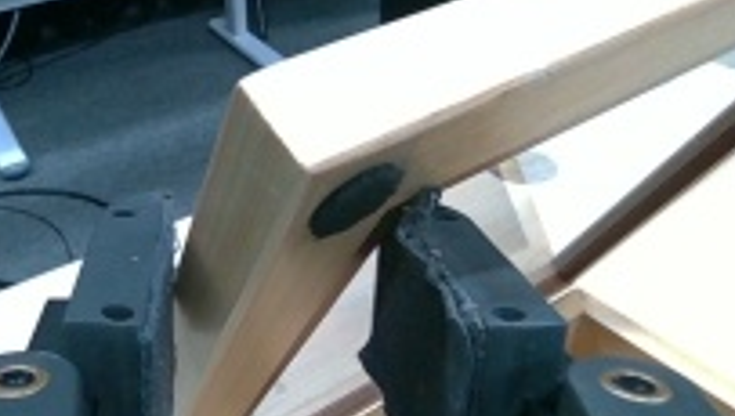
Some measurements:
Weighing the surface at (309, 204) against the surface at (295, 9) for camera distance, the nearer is the surface at (309, 204).
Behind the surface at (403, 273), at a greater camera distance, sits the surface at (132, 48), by 2160 mm.
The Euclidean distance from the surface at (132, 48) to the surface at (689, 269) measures 2019 mm.
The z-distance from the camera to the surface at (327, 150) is 76 mm.
